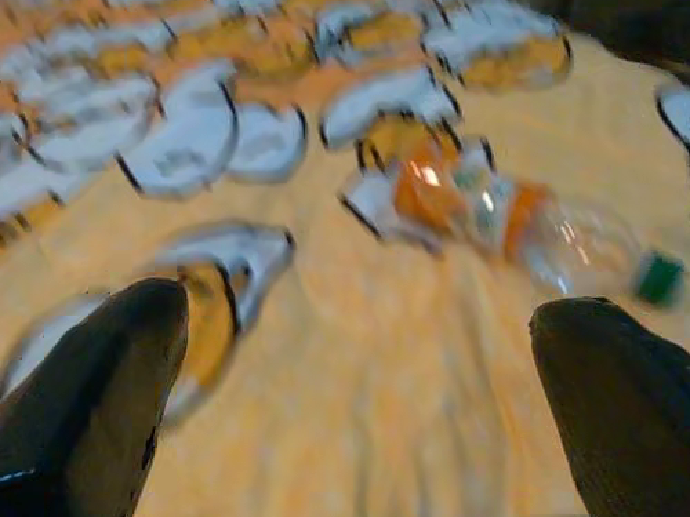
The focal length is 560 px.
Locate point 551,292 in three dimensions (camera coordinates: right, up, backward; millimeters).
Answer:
(123, -21, -347)

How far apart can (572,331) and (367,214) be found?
328 mm

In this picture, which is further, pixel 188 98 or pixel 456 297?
pixel 188 98

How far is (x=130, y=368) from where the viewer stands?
0.075m

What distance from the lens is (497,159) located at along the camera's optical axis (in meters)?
0.451

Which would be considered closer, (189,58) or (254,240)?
(254,240)

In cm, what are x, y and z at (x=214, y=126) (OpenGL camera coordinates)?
(-12.6, 12.7, -53.7)

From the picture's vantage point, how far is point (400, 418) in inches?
11.70

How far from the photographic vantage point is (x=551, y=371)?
0.099 m

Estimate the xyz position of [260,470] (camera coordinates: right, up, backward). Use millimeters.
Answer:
(-43, -106, -281)

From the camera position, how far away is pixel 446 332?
0.333 meters

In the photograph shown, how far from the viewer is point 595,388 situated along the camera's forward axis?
0.277 ft

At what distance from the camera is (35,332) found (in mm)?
358

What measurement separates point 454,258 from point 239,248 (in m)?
0.148

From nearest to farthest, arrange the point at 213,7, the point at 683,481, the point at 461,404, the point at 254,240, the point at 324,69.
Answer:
1. the point at 683,481
2. the point at 461,404
3. the point at 254,240
4. the point at 324,69
5. the point at 213,7

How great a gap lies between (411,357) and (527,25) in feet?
1.624

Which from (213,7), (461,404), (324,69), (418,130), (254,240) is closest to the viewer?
(461,404)

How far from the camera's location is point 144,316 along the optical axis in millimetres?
85

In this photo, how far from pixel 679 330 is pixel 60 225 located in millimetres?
442

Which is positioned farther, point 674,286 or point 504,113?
point 504,113

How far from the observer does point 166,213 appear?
440 mm

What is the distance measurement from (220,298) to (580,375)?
0.296 metres
